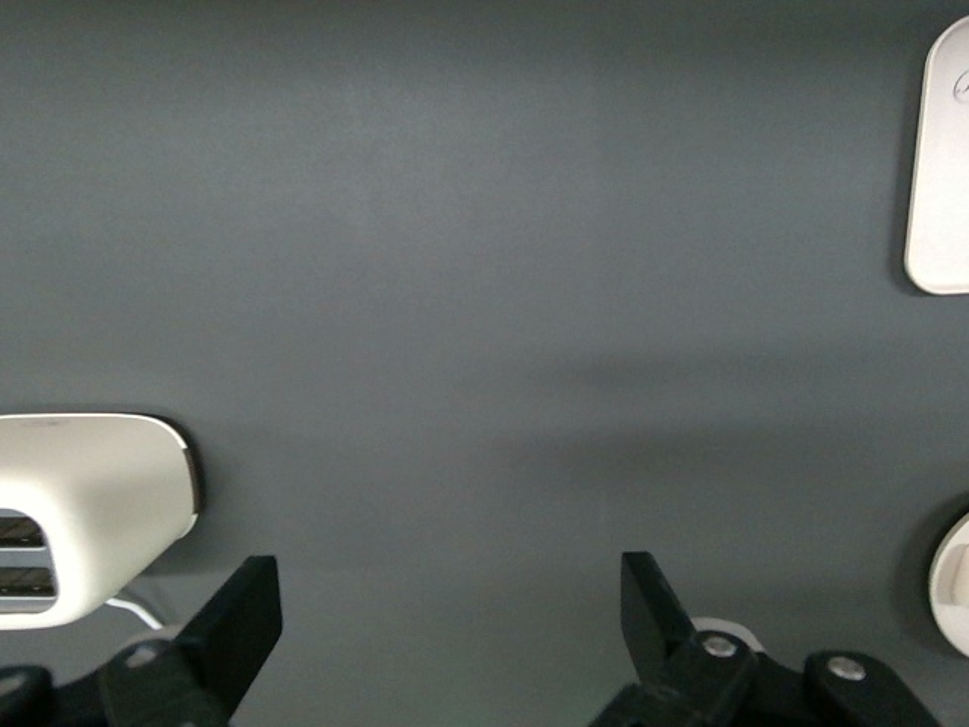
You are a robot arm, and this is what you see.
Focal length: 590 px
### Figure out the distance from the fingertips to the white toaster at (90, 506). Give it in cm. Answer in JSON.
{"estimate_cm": 40.6}

